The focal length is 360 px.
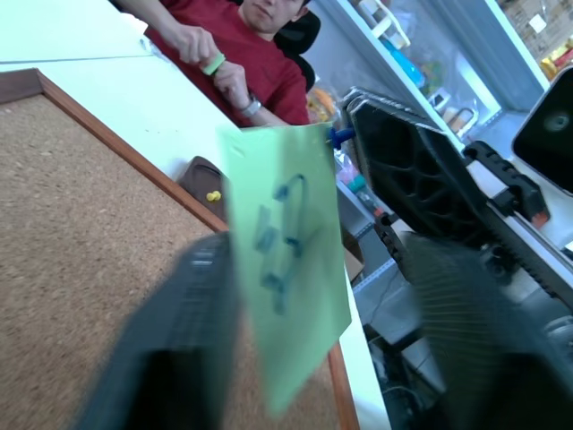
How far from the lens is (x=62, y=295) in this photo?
0.137 meters

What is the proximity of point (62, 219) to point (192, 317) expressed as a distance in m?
0.136

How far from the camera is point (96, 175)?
0.207 metres

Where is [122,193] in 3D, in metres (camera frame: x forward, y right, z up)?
(0.217, -0.102, 0.015)

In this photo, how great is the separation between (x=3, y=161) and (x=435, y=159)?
0.601 ft

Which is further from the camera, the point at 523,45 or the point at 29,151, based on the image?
the point at 523,45

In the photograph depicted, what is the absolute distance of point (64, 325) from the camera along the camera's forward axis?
0.426 ft

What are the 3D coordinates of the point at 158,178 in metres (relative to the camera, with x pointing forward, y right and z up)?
(0.260, -0.094, 0.029)

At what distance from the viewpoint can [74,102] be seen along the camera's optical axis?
0.237 meters

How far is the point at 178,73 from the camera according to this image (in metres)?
0.605

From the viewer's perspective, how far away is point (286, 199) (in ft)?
0.325

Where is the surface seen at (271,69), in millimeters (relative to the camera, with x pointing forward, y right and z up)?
(985, -41, 418)

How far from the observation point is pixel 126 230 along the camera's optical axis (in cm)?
19.4

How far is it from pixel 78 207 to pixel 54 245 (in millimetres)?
33

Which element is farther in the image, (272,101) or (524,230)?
(272,101)

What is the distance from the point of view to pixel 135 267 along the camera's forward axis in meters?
0.180

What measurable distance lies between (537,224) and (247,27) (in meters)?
0.980

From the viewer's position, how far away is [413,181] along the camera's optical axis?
0.106 metres

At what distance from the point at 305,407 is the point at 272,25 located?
0.962 metres

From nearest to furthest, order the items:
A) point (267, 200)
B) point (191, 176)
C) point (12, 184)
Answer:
point (267, 200), point (12, 184), point (191, 176)

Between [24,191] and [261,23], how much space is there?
92.1cm

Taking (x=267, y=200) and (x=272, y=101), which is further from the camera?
(x=272, y=101)

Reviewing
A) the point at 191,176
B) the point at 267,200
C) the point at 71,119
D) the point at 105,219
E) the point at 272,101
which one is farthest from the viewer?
the point at 272,101
